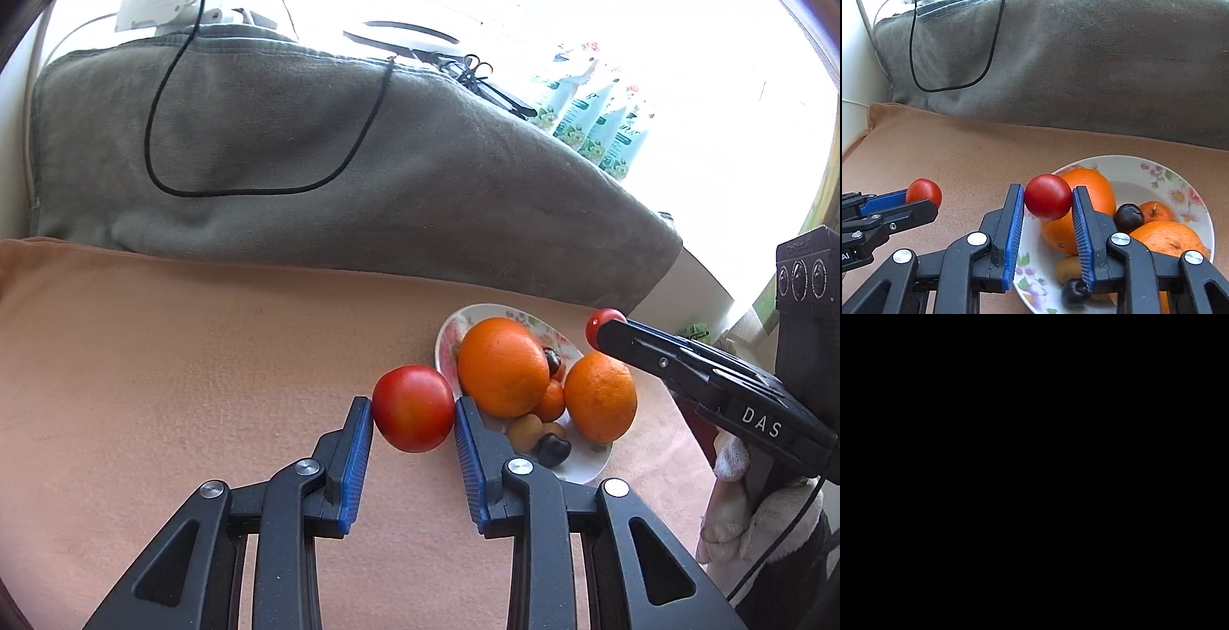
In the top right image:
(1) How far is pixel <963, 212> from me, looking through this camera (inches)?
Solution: It's about 10.7 in away.
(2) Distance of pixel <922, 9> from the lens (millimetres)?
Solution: Close to 258 mm.
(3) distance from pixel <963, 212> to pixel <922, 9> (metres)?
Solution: approx 0.266 m
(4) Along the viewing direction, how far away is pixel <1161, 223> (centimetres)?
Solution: Estimated at 13.9 cm.
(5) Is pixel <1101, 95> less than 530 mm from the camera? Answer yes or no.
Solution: yes
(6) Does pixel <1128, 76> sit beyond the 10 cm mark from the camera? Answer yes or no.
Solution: yes
